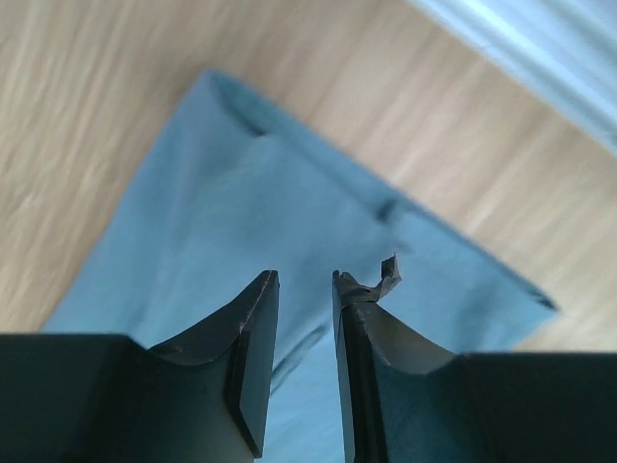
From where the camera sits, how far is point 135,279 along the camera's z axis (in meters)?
0.224

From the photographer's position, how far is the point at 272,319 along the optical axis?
0.124 metres

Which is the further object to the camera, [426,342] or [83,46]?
[83,46]

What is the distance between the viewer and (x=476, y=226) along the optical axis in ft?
0.707

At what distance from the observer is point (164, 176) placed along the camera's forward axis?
0.202 m

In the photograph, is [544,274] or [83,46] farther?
[544,274]

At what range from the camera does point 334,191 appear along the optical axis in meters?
0.206

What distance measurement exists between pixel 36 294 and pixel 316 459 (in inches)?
8.53

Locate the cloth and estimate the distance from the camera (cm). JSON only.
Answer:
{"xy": [240, 204], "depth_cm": 20.8}

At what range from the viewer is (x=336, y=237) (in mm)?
217

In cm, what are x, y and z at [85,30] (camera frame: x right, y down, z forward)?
(-10.0, -9.0, 17.6)

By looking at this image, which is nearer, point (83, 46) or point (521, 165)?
point (83, 46)

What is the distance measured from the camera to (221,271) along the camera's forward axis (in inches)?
8.78

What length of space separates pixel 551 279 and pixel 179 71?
233mm

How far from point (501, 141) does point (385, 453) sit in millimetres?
179

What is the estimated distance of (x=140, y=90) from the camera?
186mm

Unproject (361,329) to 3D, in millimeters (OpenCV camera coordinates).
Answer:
(12, 23, 90)

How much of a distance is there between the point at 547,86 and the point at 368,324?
16.8 centimetres
